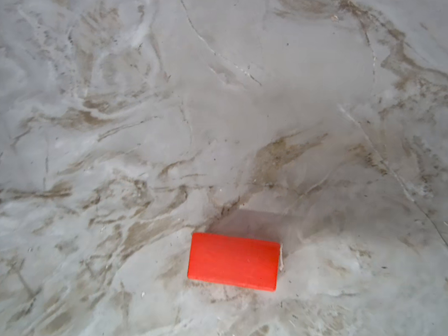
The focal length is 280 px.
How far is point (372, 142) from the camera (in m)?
0.211
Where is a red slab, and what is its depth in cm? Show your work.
Pixel: (232, 261)
Opposite edges: (190, 255), (280, 267)
Apparent span = sqrt((280 - 190)**2 + (267 - 255)**2) = 91 px
Actual span ~ 6.0 cm
Distance from the camera = focal length * actual span / apparent span = 280 * 6.0 / 91 = 18.5 cm
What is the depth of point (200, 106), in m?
0.227
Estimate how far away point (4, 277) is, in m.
0.231
